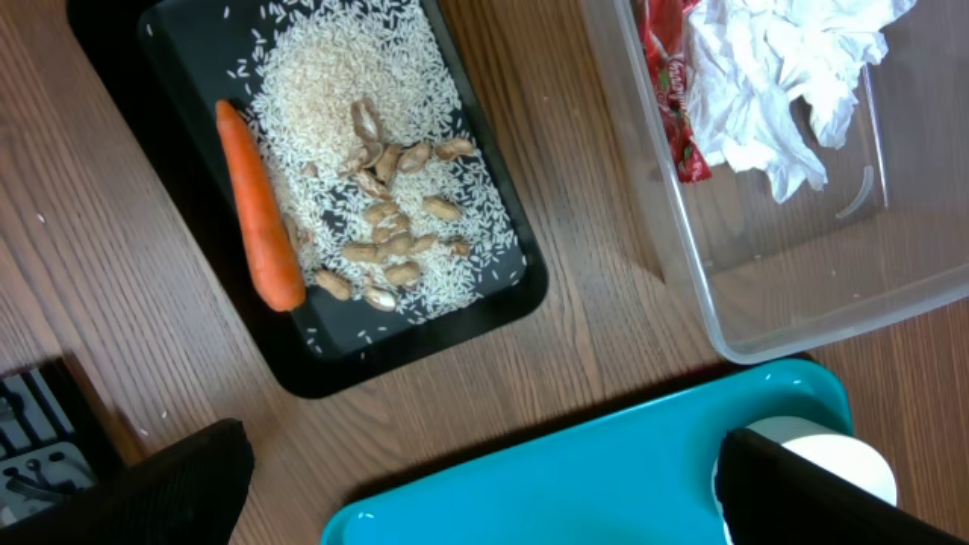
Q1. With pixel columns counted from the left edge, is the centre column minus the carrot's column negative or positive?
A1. positive

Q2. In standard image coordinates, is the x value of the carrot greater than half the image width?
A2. no

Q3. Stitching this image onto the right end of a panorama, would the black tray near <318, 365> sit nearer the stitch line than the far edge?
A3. yes

